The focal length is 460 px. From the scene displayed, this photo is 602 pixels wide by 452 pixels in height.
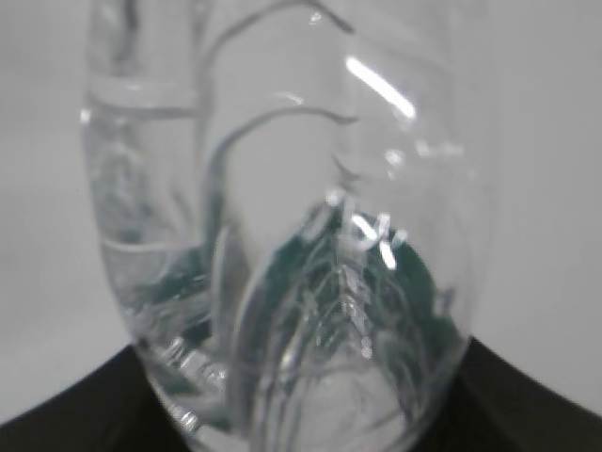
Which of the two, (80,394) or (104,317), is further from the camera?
(104,317)

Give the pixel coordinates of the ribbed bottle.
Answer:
(283, 236)

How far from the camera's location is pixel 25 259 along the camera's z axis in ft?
0.772

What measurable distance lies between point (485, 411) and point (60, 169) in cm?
24.5

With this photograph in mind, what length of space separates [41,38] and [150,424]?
0.721ft

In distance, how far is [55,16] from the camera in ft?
0.769

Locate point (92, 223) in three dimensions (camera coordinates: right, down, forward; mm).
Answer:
(-125, 9, 276)

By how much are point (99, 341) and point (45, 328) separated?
46 mm

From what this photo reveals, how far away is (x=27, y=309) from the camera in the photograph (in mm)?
241

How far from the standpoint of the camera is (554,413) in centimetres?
6.6

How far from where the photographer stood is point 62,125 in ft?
0.808

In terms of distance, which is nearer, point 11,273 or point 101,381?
point 101,381

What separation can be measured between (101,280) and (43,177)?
0.256 feet

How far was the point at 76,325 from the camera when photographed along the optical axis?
0.899 ft

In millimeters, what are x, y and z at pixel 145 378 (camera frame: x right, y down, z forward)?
(-27, 28, 78)

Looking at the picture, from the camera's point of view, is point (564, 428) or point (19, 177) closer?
point (564, 428)

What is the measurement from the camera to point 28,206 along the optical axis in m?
0.233

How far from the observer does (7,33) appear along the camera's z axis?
211 millimetres
